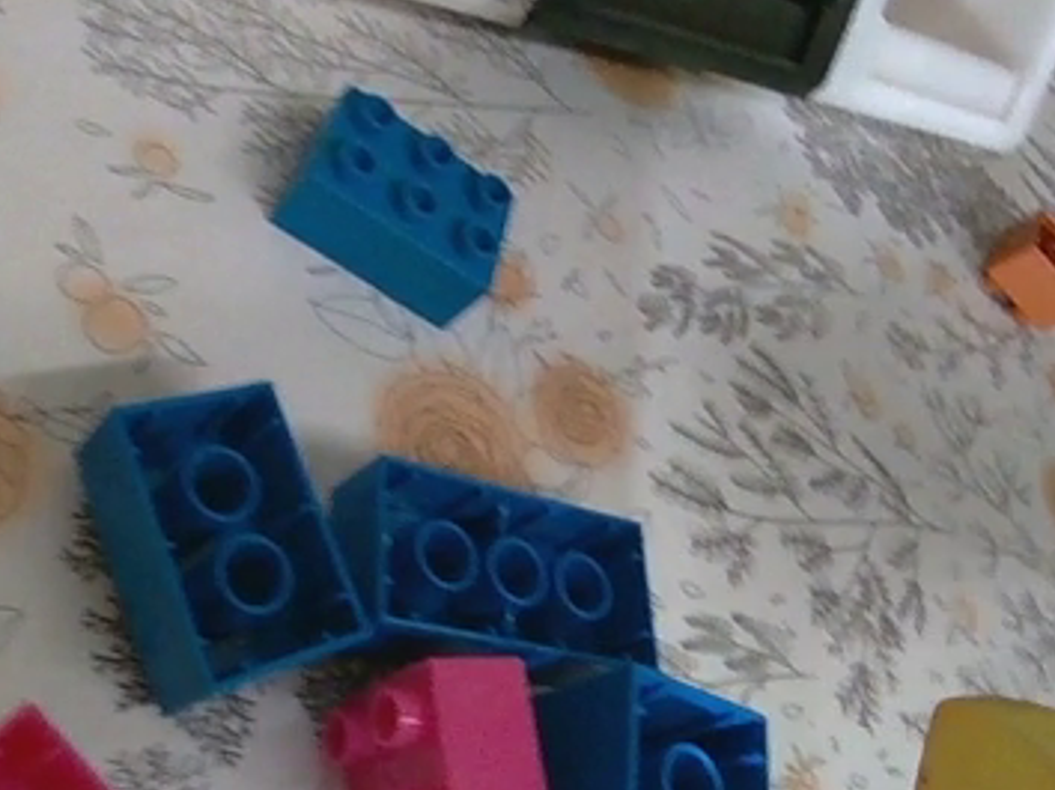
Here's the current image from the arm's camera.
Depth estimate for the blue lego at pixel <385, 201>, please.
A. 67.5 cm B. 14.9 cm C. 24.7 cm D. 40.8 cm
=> C. 24.7 cm
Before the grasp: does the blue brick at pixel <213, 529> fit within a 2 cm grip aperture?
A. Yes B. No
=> B. No
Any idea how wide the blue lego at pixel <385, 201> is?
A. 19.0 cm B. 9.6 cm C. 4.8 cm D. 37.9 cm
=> C. 4.8 cm
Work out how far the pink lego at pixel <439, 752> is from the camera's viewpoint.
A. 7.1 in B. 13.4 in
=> A. 7.1 in
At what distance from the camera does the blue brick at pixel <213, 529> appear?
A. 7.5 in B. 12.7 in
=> A. 7.5 in
